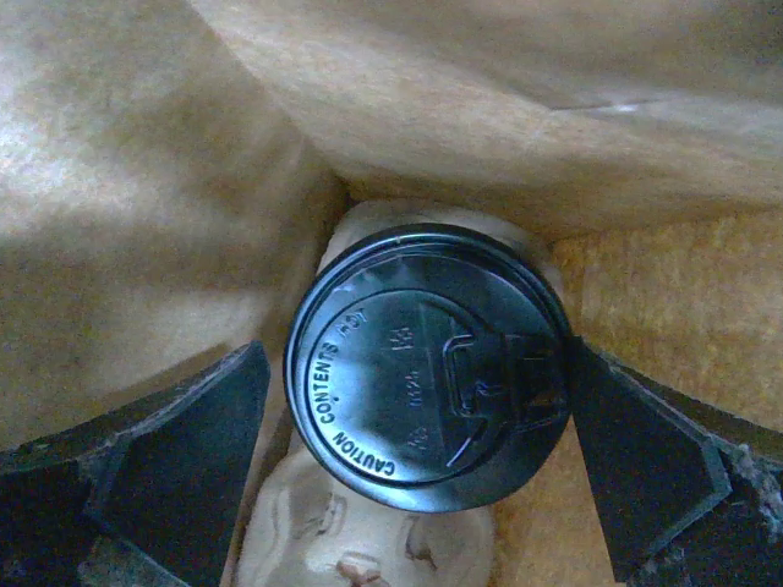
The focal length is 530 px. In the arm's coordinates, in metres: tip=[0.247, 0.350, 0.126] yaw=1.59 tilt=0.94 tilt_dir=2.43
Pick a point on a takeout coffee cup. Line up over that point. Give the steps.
Takeout coffee cup: pixel (433, 367)
Spot straight below the gripper: (416, 354)
Error right in the picture ~ -0.007 m, ignoring height (the point only appears right of the landing spot because of the viewpoint)
Error up in the picture ~ 0.002 m
Picture right, in the arm's axes = (cos(yaw), sin(yaw)) = (cos(1.59), sin(1.59)) = (-0.019, 1.000)
Picture up, in the arm's axes = (-sin(yaw), cos(yaw)) = (-1.000, -0.019)
Move = error right * picture right + error up * picture up = -0.007 * (-0.019, 1.000) + 0.002 * (-1.000, -0.019) = (-0.002, -0.007) m
Goal = tip + move = (0.247, 0.350) + (-0.002, -0.007) = (0.245, 0.343) m
Distance to move = sqrt((-0.002)**2 + (-0.007)**2) = 0.007 m
Lined up before moving (within 0.02 m)? 0.007 < 0.02, so yes
